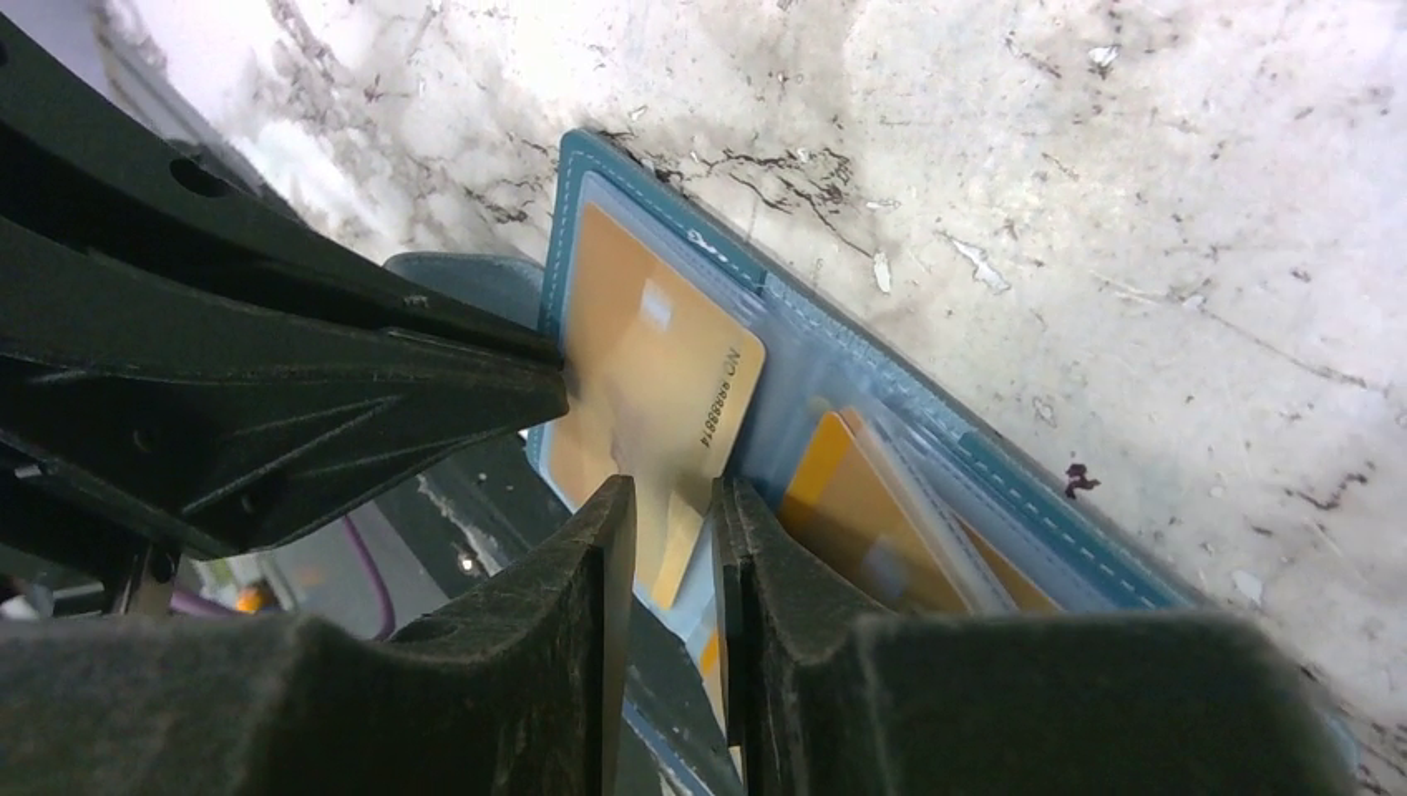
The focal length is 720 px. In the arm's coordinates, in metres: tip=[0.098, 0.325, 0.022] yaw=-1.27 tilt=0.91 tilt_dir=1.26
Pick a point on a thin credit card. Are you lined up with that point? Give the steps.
Thin credit card: pixel (661, 352)
Spot straight below the gripper: (691, 484)
Offset right in the picture: about -0.008 m
Offset up in the picture: about 0.028 m
Picture right, in the arm's axes = (cos(yaw), sin(yaw)) = (cos(-1.27), sin(-1.27)) = (0.296, -0.955)
Picture up, in the arm's axes = (-sin(yaw), cos(yaw)) = (0.955, 0.296)
Move = offset right * picture right + offset up * picture up = -0.008 * (0.296, -0.955) + 0.028 * (0.955, 0.296) = (0.024, 0.016) m
Goal = tip + move = (0.098, 0.325) + (0.024, 0.016) = (0.122, 0.341) m
Length of the move = sqrt(0.024^2 + 0.016^2) = 0.029 m
Lined up (within 0.02 m)? 0.029 >= 0.02, so no
